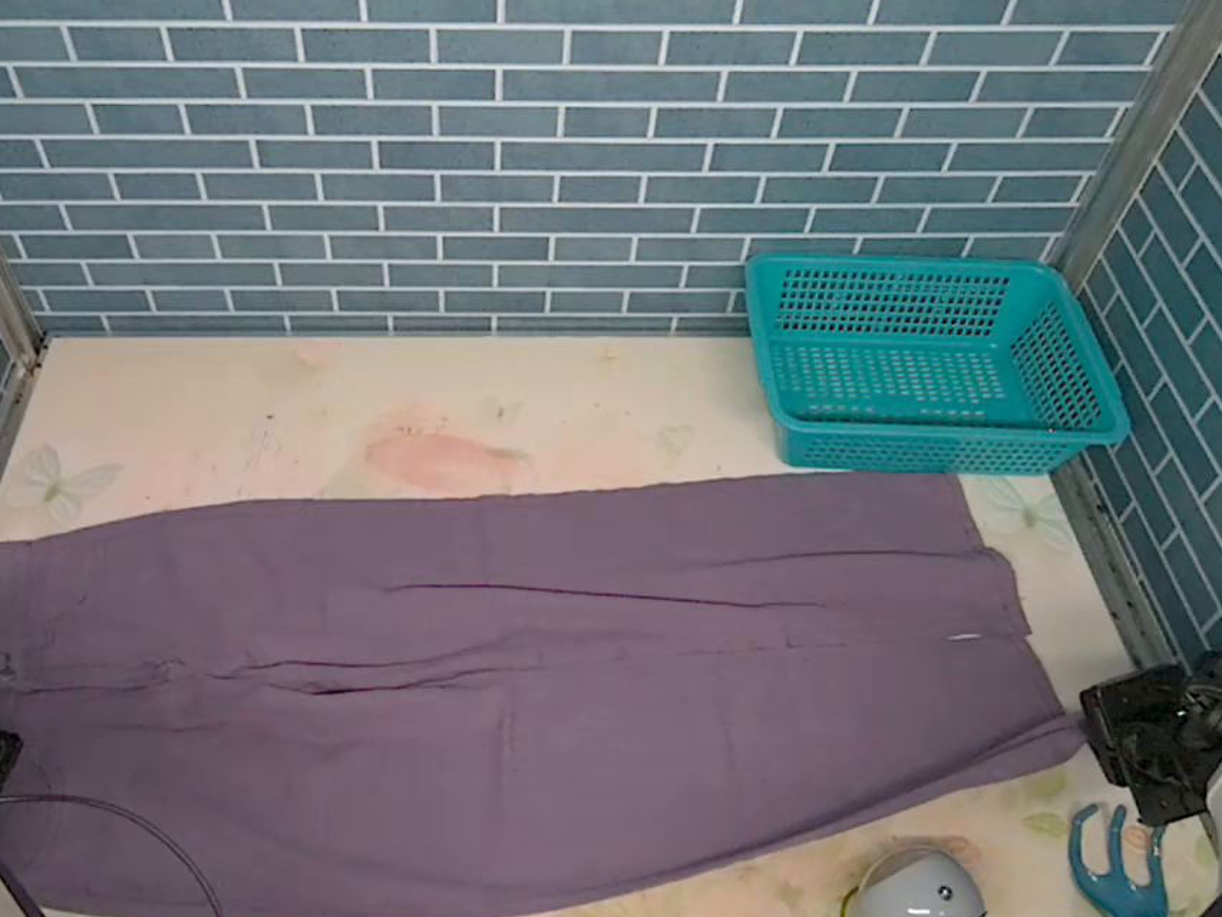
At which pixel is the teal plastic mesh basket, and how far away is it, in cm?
(859, 363), 121.7 cm
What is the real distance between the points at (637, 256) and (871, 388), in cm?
30.4
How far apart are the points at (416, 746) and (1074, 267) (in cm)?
88.2
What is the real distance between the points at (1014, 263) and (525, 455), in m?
0.59
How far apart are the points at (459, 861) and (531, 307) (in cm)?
63.7
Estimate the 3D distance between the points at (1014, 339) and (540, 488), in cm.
57.7
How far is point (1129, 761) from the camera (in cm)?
75.2
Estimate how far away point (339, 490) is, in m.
1.10
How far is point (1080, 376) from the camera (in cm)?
109.3
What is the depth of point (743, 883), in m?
0.85
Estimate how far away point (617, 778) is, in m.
0.91
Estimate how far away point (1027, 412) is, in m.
1.16
